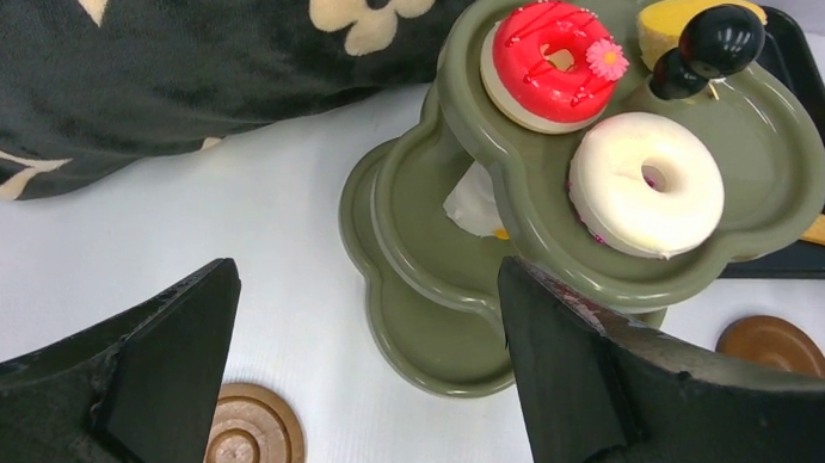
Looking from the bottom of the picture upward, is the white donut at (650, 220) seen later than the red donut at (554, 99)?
no

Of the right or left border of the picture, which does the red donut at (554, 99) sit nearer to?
right

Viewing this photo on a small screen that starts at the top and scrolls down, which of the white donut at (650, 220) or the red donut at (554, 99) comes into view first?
the red donut

